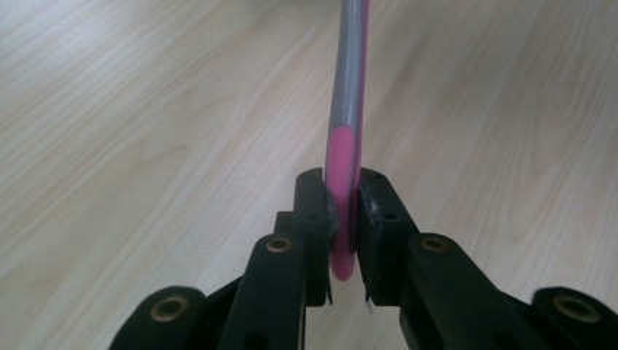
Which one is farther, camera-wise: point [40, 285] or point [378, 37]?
Point [378, 37].

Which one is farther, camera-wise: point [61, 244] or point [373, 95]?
Point [373, 95].

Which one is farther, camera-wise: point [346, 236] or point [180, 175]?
Point [180, 175].

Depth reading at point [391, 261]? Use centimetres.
Around 7.2 cm.

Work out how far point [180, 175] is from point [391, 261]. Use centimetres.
Around 12.5 cm.

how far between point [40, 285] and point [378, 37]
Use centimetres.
Around 22.5 cm.

